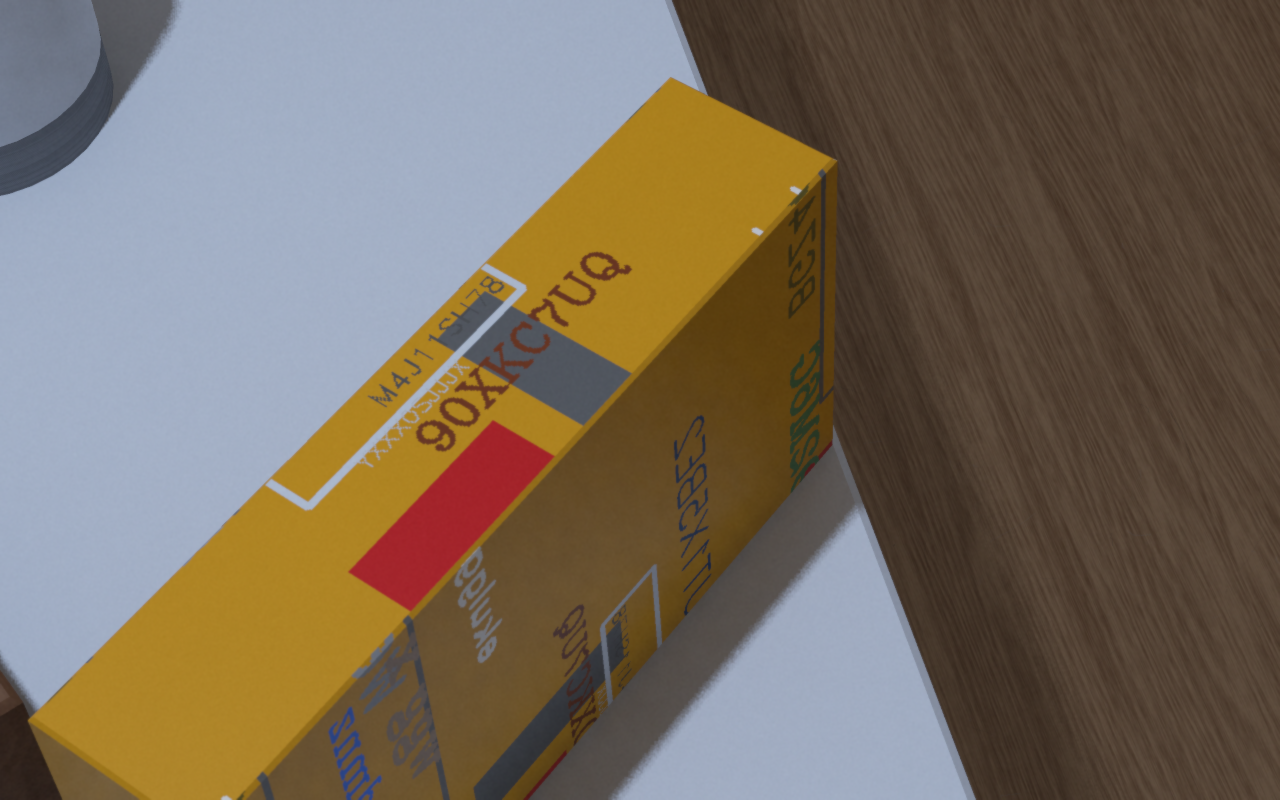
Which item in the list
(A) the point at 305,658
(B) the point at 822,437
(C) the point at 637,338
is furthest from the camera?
(B) the point at 822,437

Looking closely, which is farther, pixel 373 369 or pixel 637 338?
pixel 373 369

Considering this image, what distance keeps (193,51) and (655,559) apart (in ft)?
0.671

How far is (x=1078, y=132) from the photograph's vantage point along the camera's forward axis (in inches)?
63.20

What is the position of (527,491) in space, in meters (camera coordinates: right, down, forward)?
(-0.019, 0.015, 0.445)

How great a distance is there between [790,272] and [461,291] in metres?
0.063

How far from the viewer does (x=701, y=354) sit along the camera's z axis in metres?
0.477

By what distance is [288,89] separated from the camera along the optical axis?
0.627 m

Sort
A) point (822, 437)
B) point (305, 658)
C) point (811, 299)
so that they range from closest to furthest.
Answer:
point (305, 658), point (811, 299), point (822, 437)

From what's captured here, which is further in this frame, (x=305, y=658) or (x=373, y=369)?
(x=373, y=369)

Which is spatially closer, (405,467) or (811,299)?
(405,467)

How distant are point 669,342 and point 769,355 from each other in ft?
0.148

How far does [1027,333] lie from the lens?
151.3 cm

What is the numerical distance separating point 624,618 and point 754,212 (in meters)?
0.082

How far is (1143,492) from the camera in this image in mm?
1443

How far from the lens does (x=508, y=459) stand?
448 millimetres

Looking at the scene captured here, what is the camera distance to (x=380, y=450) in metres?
0.451

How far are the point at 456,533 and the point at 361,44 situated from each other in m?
0.225

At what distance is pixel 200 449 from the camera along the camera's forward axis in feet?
1.849

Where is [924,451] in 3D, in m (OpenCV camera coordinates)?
(0.156, 0.028, 1.466)

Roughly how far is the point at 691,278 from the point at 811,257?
0.036 meters

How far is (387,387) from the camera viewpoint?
0.459 meters

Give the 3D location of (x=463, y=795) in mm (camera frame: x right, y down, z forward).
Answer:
(-32, 71, 481)
